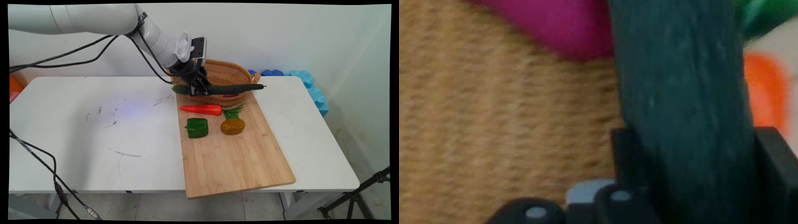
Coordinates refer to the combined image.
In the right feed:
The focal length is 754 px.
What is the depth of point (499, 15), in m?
0.364
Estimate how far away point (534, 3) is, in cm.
32.3
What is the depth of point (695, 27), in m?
0.174
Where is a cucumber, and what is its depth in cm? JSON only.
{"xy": [664, 13], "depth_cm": 17.5}
